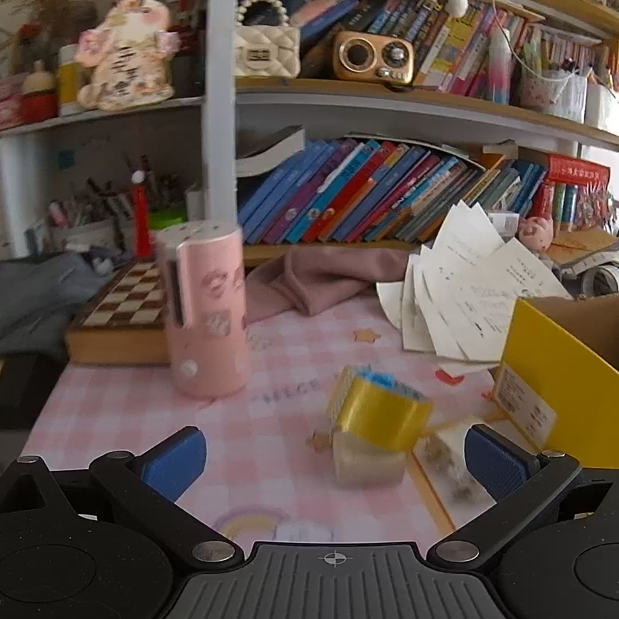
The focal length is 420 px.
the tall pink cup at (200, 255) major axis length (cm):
17.5
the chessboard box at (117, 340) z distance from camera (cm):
43.0
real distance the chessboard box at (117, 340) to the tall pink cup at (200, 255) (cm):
18.0
